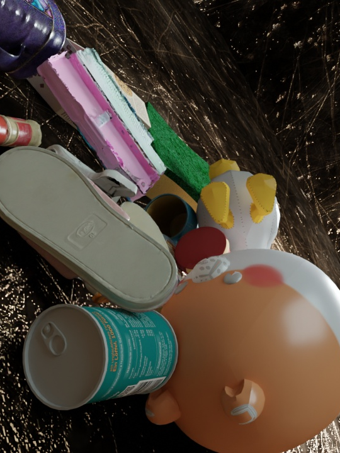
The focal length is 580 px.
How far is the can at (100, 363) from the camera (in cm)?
61.4
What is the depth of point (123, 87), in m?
0.934
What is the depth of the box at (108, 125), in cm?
86.9
